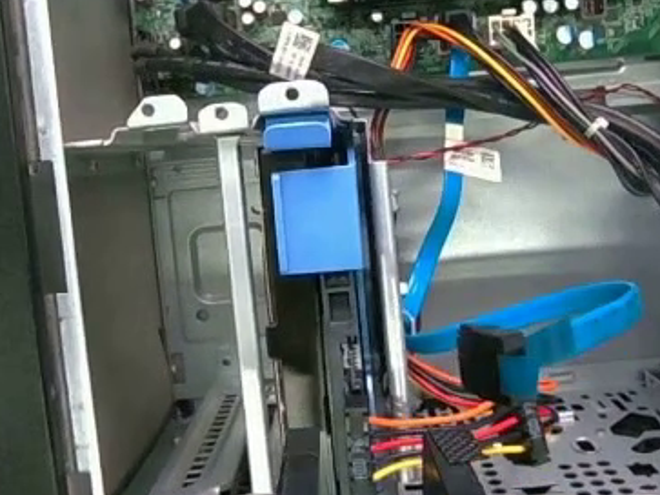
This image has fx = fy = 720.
State how much farther from the camera the point at 188,286 is than the point at 308,219. (in m)
Answer: 0.161 m
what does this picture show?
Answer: It's the inside of an open computer case, with metal bays on the left and cabling running across the right side.
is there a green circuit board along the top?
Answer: Yes, part of one shows along the top edge.
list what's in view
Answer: A metal computer chassis, a bay holding a part with a blue plastic piece, flat blue cables, coloured and black wires, and part of a green circuit board.
From this vantage point, how far off is the spot at pixel 297,135, in m?
Answer: 0.174 m
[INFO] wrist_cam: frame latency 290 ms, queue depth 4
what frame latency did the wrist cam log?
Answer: 290 ms
I'd like to know the distance between the point at 188,286 and the spot at pixel 297,135. (in m)
Answer: 0.184 m
